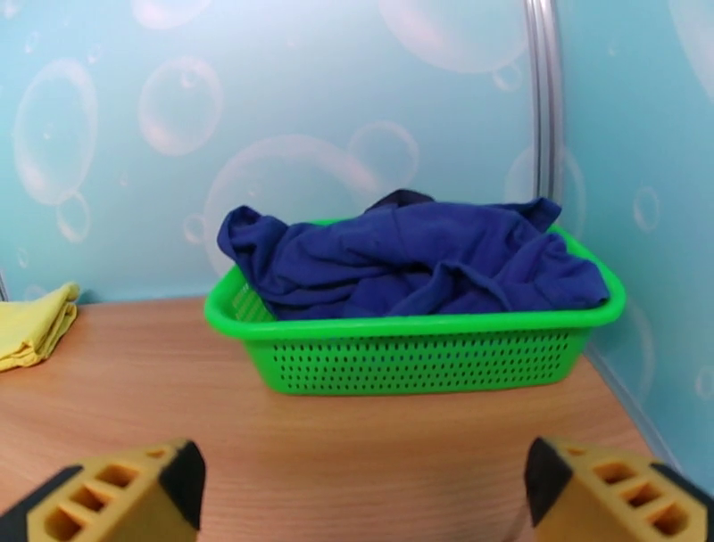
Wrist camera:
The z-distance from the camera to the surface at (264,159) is 505 millimeters.
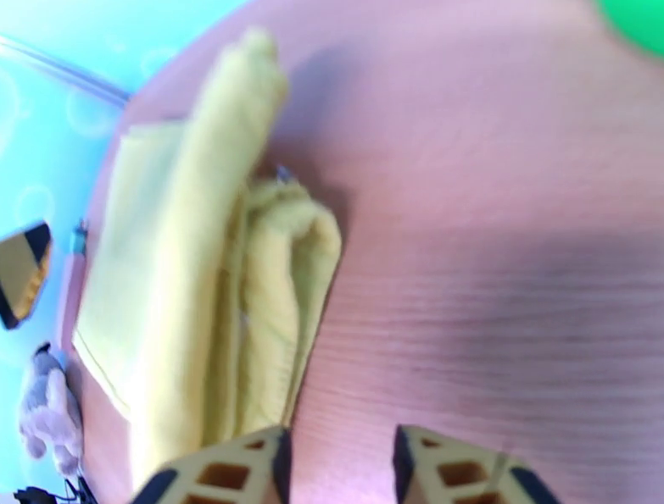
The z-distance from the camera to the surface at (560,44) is 116 millimeters.
